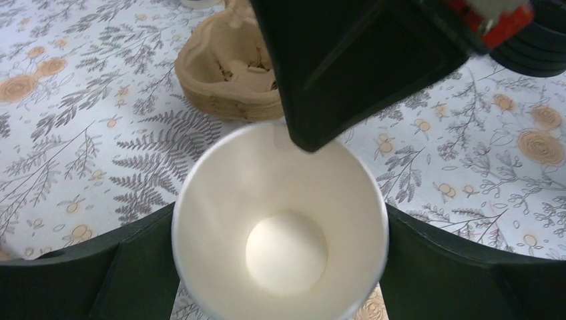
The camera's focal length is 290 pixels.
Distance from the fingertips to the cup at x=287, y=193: 0.005 m.
